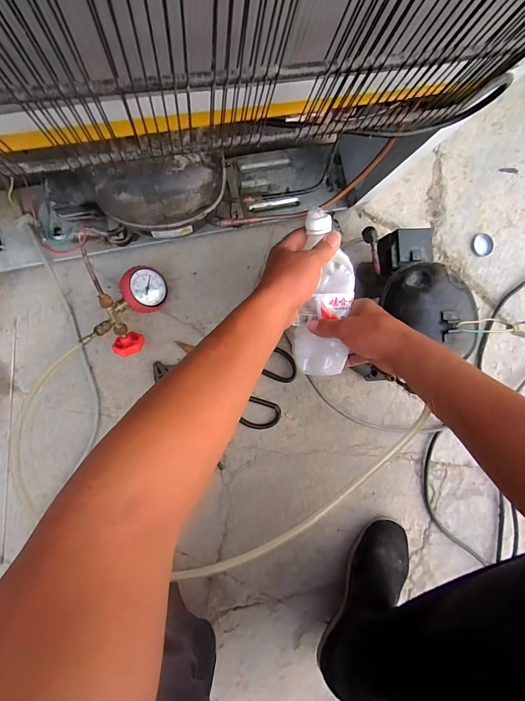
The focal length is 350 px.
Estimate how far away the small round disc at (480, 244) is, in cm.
61.5
